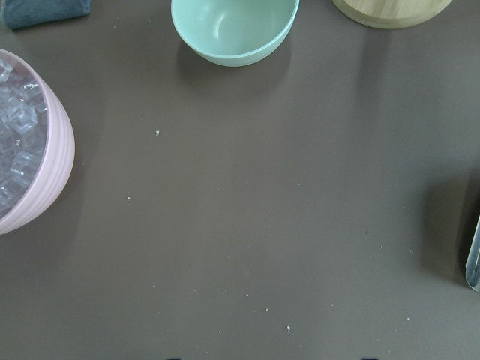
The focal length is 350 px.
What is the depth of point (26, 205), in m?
0.318
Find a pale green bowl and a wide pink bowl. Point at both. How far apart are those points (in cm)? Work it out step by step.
Pale green bowl: at (232, 33), depth ≈ 40.0 cm
Wide pink bowl: at (47, 185), depth ≈ 33.1 cm
Difference in the image plane ≈ 24.7 cm
Depth difference = 40.0 - 33.1 = 6.9 cm
Straight-line distance = √(difference in the image plane² + depth difference²) = √(24.7² + 6.9²) = 25.6 cm
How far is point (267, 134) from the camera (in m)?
0.384
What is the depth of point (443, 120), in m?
0.357
